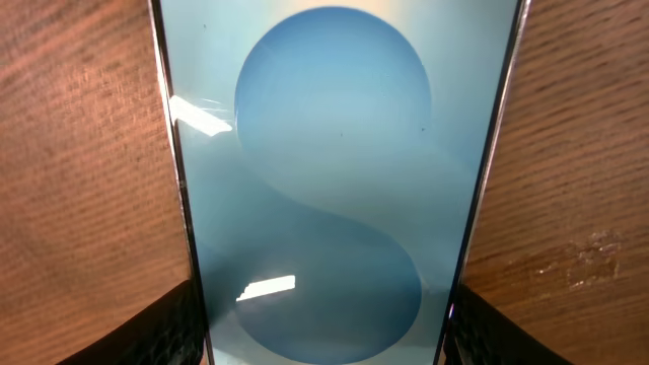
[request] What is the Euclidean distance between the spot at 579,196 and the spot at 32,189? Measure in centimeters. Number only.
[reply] 14.2
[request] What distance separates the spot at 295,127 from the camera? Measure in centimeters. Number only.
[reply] 7.0
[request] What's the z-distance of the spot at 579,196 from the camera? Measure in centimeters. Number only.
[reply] 8.4
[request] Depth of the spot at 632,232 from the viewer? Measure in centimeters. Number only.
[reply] 8.9
